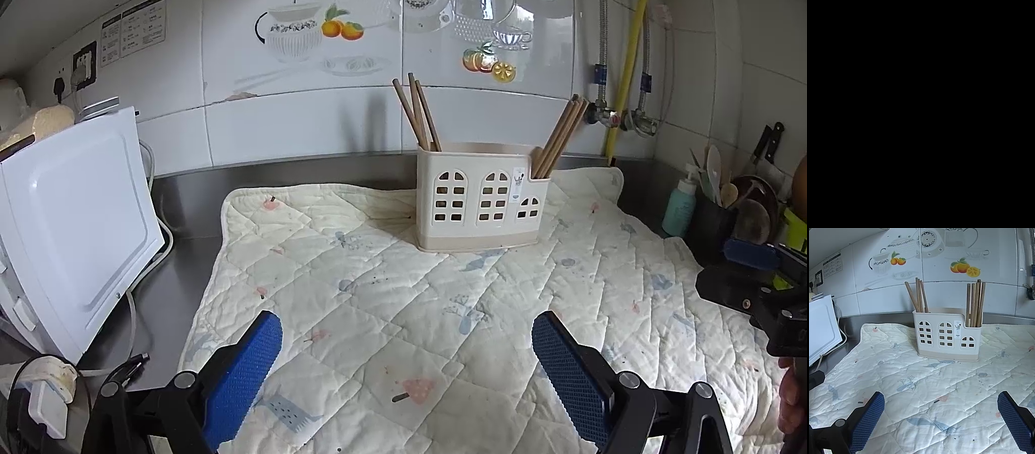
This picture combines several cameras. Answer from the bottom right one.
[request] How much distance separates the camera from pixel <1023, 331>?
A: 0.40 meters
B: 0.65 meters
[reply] A
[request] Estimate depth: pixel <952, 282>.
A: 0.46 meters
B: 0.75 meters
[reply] A
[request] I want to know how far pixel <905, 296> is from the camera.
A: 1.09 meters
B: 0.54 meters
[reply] B
